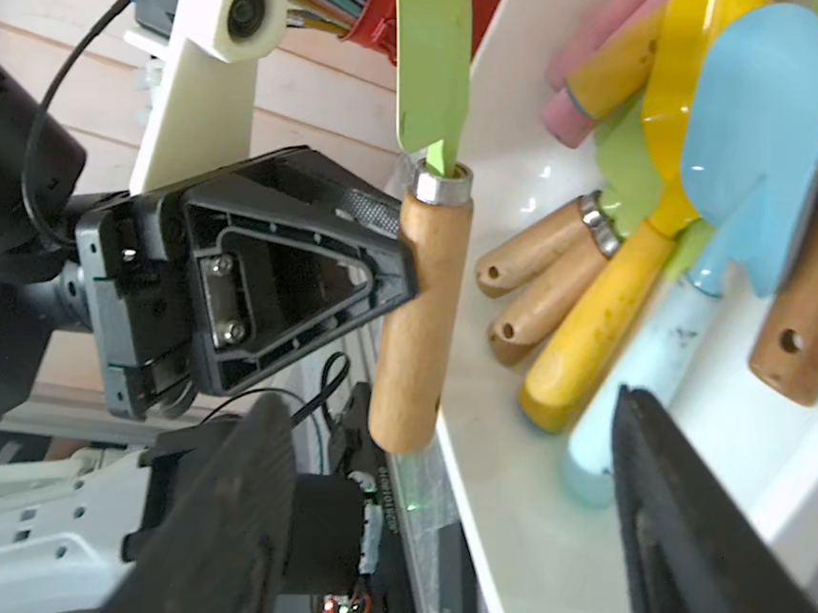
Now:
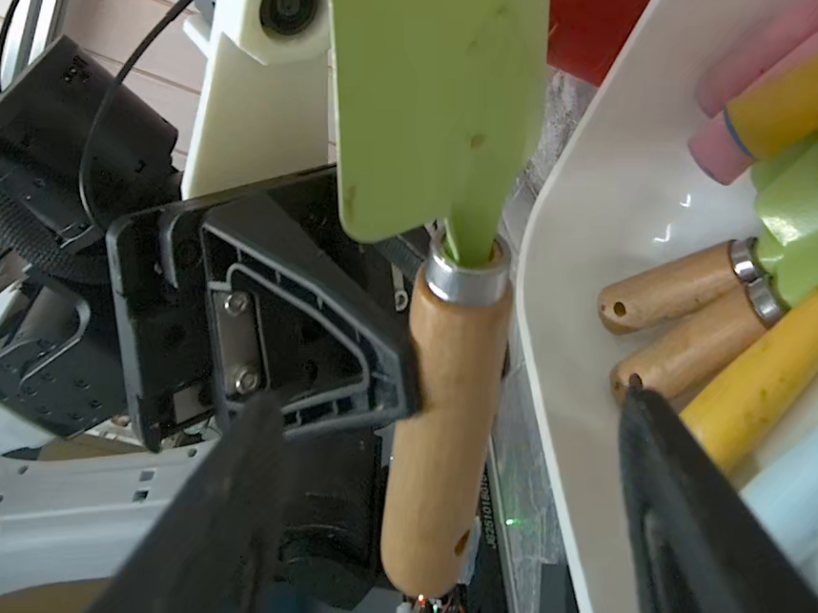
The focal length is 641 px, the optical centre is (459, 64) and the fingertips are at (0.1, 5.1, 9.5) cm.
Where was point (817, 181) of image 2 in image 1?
[639, 130]
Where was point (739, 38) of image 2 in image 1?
[577, 25]
